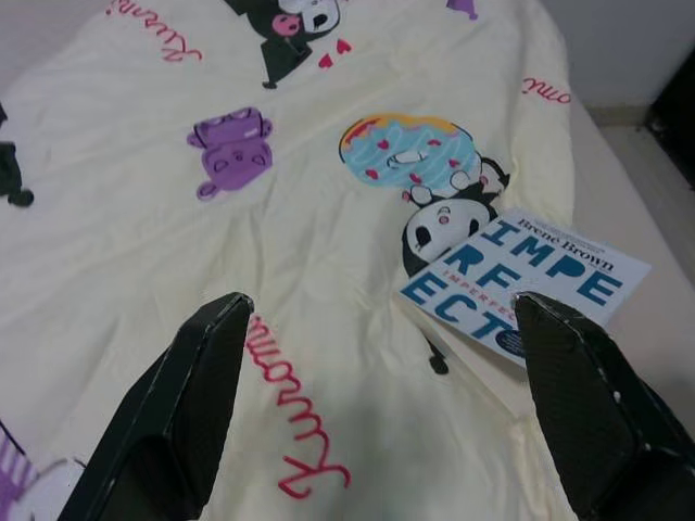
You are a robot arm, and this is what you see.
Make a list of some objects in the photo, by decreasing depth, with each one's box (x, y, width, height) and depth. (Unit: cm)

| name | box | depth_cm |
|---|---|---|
| black object | [0, 142, 34, 65] | 40.0 |
| white book | [399, 209, 251, 207] | 38.2 |
| black object | [516, 293, 179, 228] | 6.9 |
| black object | [59, 293, 194, 228] | 6.8 |

